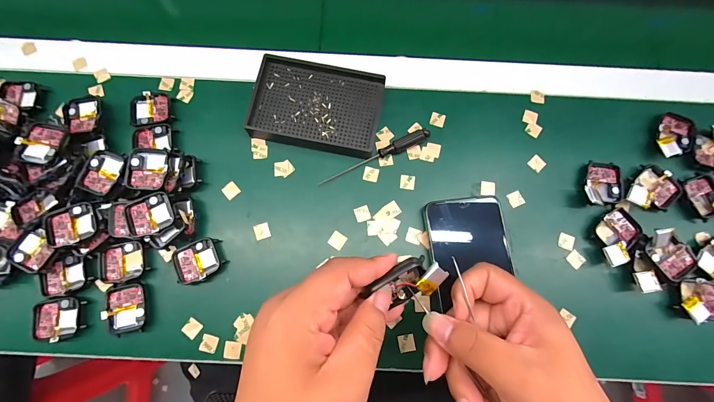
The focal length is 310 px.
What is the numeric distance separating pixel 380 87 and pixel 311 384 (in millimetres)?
295

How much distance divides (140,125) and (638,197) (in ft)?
1.74

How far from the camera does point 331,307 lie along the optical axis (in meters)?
0.17

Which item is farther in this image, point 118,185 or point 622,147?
point 622,147

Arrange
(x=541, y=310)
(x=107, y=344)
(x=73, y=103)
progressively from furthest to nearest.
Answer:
(x=73, y=103)
(x=107, y=344)
(x=541, y=310)

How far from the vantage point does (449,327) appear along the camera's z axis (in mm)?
203

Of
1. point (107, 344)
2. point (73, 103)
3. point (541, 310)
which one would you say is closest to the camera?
point (541, 310)

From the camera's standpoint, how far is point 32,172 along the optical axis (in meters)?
0.30

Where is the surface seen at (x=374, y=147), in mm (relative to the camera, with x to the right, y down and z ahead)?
(20, -59, 342)

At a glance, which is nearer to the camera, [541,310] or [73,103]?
[541,310]

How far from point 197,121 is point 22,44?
0.23 metres

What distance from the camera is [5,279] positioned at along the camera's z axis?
0.989 feet

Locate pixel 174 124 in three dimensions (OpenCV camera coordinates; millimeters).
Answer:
(-202, -85, 344)

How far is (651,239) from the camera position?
1.013 feet

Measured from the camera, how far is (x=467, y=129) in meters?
0.35

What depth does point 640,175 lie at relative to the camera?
33.4cm

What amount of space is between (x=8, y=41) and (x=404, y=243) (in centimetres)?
51.6

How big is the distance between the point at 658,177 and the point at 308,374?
1.326 ft

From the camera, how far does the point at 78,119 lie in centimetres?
33.0

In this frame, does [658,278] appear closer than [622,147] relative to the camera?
Yes

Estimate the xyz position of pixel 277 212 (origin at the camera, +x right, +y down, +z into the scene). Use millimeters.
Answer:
(-84, 12, 329)

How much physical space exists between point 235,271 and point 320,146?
0.16 metres

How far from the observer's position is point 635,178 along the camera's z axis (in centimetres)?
33.2
